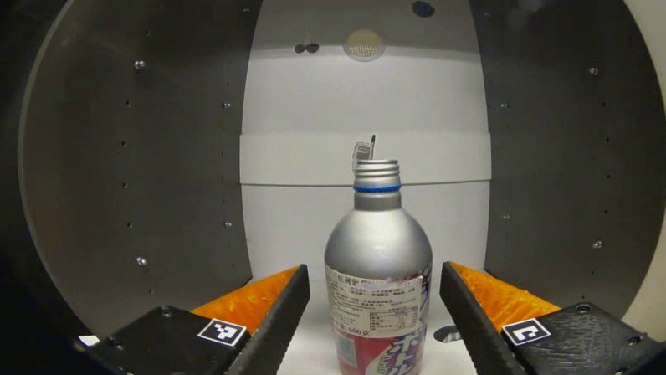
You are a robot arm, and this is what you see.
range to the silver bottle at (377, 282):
119 mm
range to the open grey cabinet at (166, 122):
191 mm
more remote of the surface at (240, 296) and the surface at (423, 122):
the surface at (423, 122)
